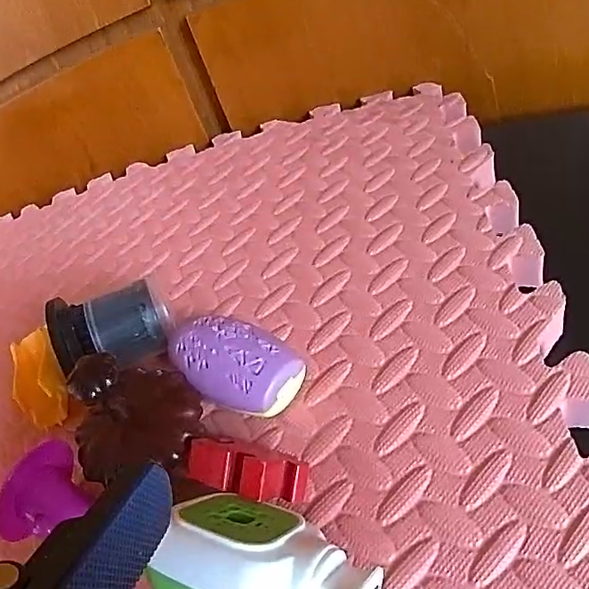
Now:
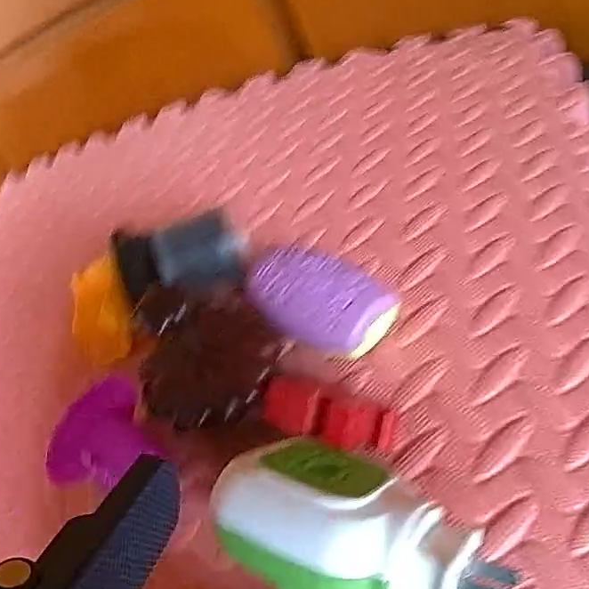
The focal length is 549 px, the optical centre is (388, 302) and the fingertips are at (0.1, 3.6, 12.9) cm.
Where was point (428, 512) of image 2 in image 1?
[331, 553]
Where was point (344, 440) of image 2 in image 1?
[259, 493]
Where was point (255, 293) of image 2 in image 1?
[178, 359]
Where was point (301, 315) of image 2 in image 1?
[219, 379]
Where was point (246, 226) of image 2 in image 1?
[169, 295]
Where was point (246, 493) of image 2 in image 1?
[171, 541]
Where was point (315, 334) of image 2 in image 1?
[233, 397]
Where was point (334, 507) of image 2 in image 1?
[247, 551]
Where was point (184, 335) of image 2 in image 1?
[113, 401]
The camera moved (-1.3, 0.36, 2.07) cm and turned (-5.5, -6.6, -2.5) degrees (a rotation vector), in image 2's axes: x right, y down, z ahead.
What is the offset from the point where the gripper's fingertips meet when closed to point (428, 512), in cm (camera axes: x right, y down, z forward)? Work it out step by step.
Match in image 1: (331, 553)
Lens distortion: too large to triangulate
Estimated depth ≈ 14.5 cm
Right of the camera ≈ 1.1 cm
Down from the camera ≈ 5.9 cm
From the fingertips = (right, down, depth) − fingertips = (1.1, 5.9, 14.5) − (0.1, 3.6, 12.9) = (1.0, 2.3, 1.6) cm
Between the fingers? no
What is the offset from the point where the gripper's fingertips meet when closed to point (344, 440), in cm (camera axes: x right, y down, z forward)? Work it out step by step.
Match in image 1: (259, 493)
Lens distortion: too large to triangulate
Estimated depth ≈ 18.1 cm
Right of the camera ≈ -1.5 cm
Down from the camera ≈ 4.7 cm
From the fingertips = (right, down, depth) − fingertips = (-1.5, 4.7, 18.1) − (0.1, 3.6, 12.9) = (-1.6, 1.1, 5.2) cm
Between the fingers? no
